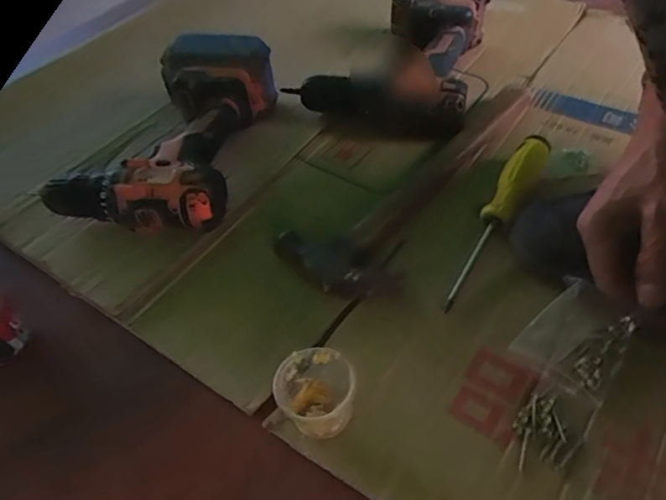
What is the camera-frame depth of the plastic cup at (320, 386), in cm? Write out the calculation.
Opposite edges: (315, 347), (315, 439)
Physical size across the view ≈ 6.2 cm
Size in the image = 439 - 347 = 92 px
Focal length ≈ 540 px
Distance = focal length × physical size / size in the image = 540 × 6.2 / 92 = 36.4 cm
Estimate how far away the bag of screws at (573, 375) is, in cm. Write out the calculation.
Opposite edges: (601, 298), (519, 468)
Physical size across the view ≈ 13.3 cm
Size in the image = √((601 - 519)² + (468 - 298)²) = 189 px
Distance = focal length × physical size / size in the image = 540 × 13.3 / 189 = 38.0 cm
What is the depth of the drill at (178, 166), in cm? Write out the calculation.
Opposite edges: (261, 39), (98, 220)
Physical size across the view ≈ 24.4 cm
Size in the image = √((261 - 98)² + (220 - 39)²) = 244 px
Distance = focal length × physical size / size in the image = 540 × 24.4 / 244 = 54.0 cm
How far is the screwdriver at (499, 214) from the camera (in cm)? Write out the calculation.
Opposite edges: (550, 150), (444, 306)
Physical size across the view ≈ 16.4 cm
Size in the image = √((550 - 444)² + (306 - 150)²) = 189 px
Distance = focal length × physical size / size in the image = 540 × 16.4 / 189 = 46.9 cm
